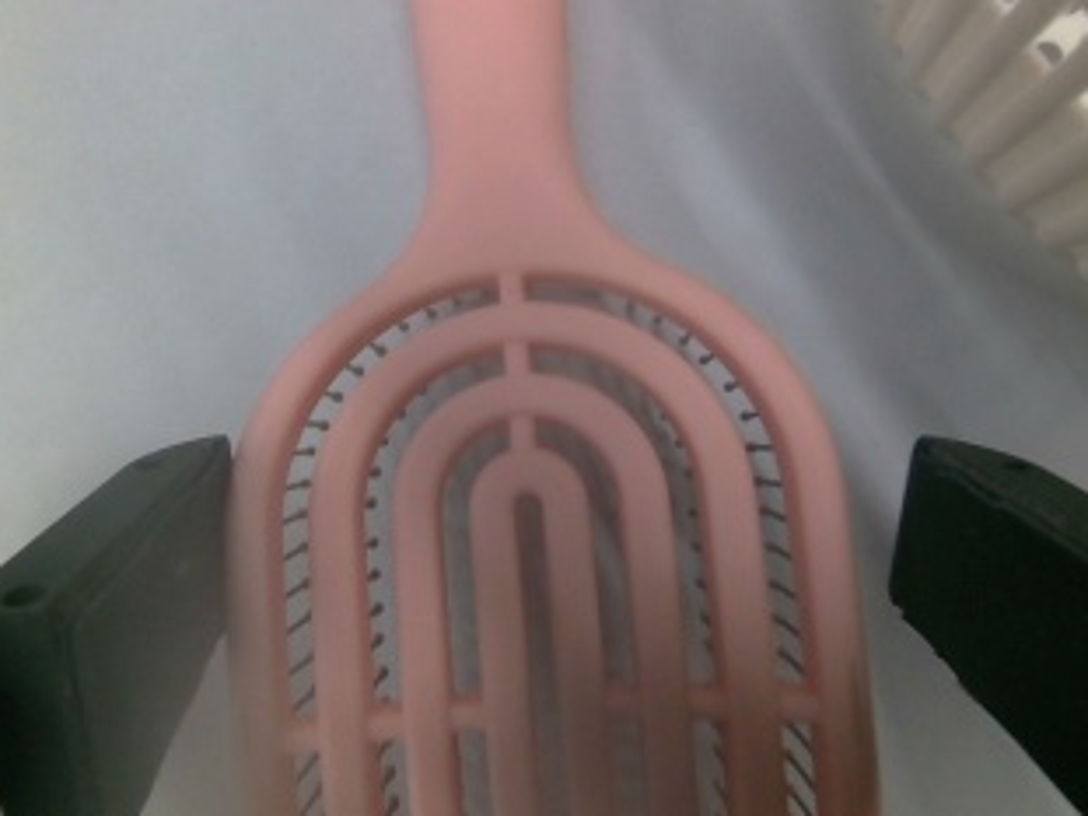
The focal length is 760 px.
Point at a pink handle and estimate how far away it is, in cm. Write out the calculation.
Position in the image: (495, 57)
Opposite edges: (429, 102), (565, 91)
Span in pixels = √((565 − 429)² + (102 − 91)²) = 136 px
True span ≈ 1.6 cm
Distance = focal length × true span / span in pixels = 760 × 1.6 / 136 = 8.9 cm
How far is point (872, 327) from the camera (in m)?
0.116
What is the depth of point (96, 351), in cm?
14.0
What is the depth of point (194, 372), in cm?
13.7
